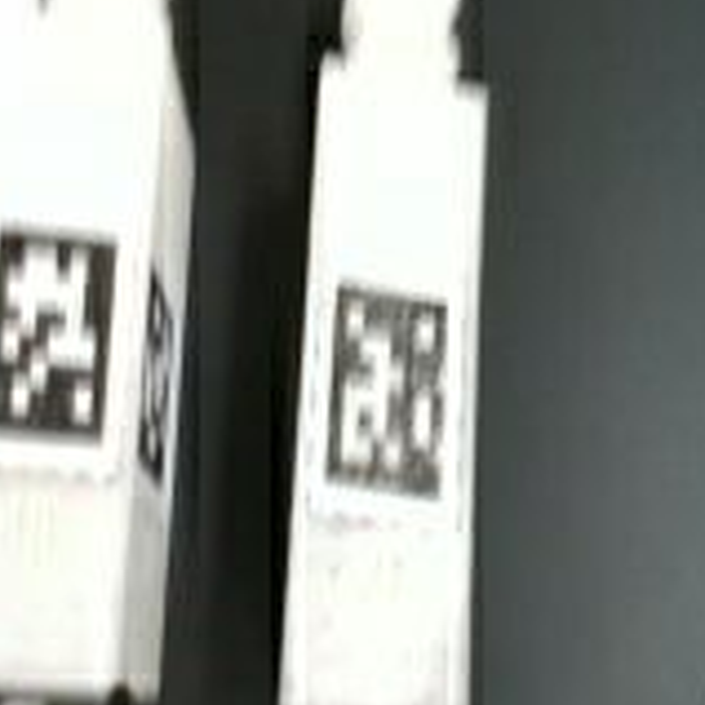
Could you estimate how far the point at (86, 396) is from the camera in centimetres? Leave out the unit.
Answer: 11.4
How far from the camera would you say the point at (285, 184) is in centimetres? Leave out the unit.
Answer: 15.5
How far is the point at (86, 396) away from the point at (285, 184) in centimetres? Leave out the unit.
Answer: 5.5
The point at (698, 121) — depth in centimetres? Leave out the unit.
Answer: 16.3
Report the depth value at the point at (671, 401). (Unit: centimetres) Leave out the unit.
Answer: 15.1
